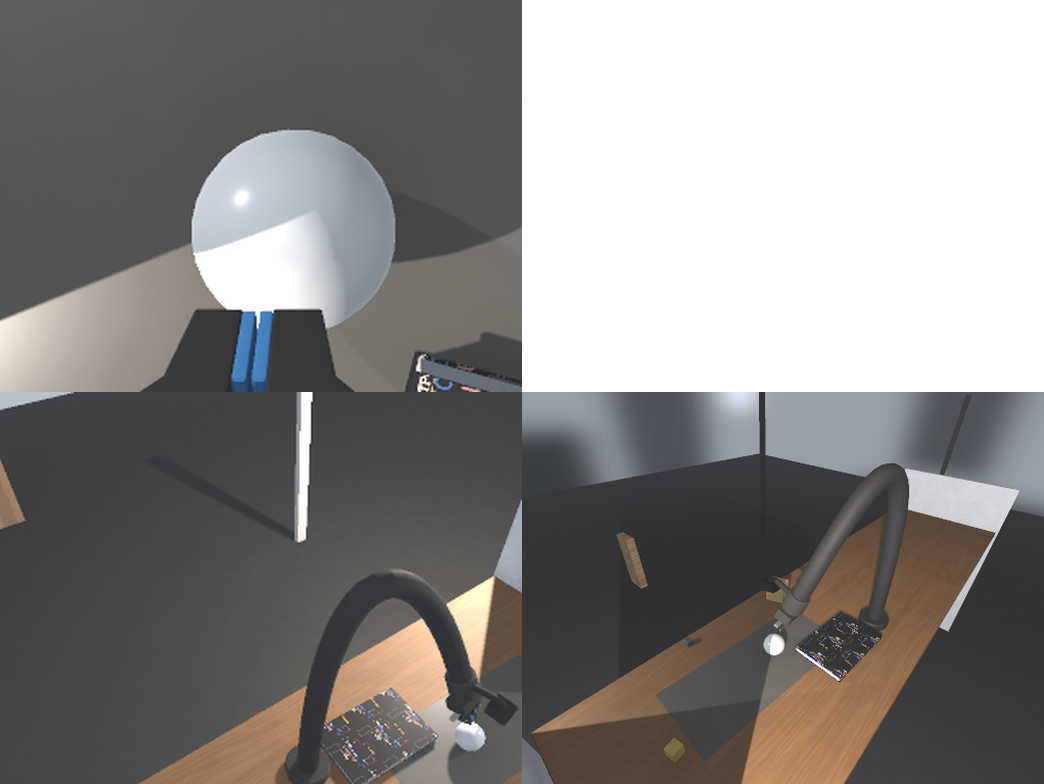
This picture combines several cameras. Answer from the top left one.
The spot at (x=308, y=242): more than 6 cm from the lens or not?
yes
how far away is the ball at (x=295, y=226) from the camera in this shot
12.5 cm
So how far away from us is the spot at (x=444, y=156) in this picture?
16.7 cm
